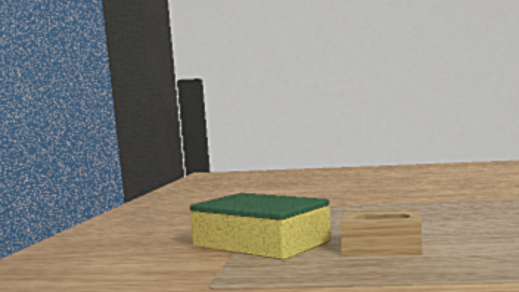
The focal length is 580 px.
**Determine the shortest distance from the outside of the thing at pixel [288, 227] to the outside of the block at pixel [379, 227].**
13 millimetres.

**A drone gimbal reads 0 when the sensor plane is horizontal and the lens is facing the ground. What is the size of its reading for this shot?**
86 degrees.

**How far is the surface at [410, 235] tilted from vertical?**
0 degrees.

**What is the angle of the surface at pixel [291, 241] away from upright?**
0 degrees.

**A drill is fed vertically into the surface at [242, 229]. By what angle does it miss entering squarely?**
90 degrees.

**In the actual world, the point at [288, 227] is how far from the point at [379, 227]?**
76 millimetres.

